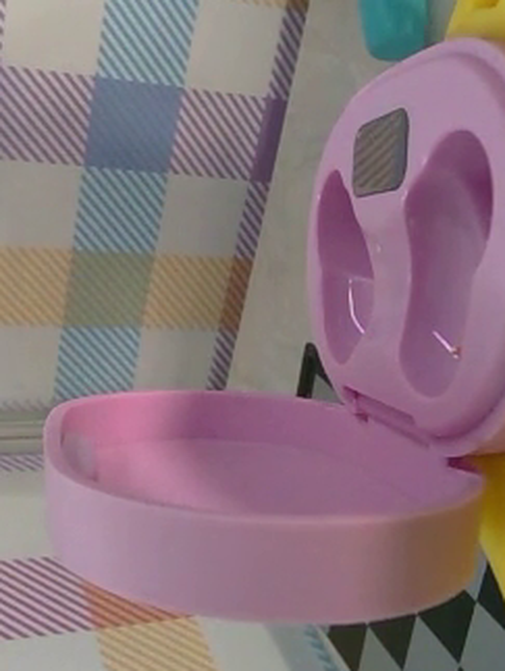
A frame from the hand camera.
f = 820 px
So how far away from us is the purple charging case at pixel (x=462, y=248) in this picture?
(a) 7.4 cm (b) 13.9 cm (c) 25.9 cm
a
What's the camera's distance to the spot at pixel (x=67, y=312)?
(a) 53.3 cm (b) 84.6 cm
b
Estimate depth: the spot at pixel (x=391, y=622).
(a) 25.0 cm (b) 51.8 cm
b
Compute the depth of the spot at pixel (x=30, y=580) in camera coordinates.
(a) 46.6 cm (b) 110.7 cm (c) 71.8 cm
c
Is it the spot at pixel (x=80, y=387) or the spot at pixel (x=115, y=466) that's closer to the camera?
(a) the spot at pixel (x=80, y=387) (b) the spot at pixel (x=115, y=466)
b
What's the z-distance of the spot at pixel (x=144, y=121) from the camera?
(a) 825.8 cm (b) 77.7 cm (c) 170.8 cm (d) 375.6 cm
b
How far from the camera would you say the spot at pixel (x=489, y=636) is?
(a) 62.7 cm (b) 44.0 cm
b
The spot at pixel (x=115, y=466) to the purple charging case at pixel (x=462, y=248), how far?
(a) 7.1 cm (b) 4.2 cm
b
